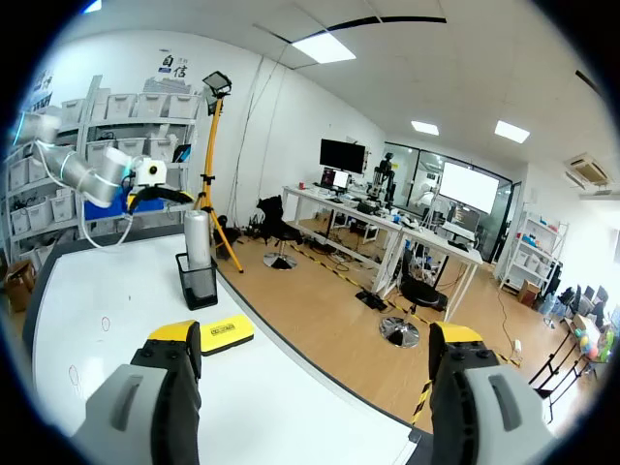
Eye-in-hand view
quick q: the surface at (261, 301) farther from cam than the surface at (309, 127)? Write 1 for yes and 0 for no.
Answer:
0
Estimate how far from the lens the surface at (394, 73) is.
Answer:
1.93 m.
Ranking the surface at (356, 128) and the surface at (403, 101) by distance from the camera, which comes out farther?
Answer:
The surface at (356, 128) is further away.
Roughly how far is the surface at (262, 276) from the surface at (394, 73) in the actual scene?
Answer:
Roughly 3.04 m.
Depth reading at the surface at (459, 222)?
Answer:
Close to 1.69 m.
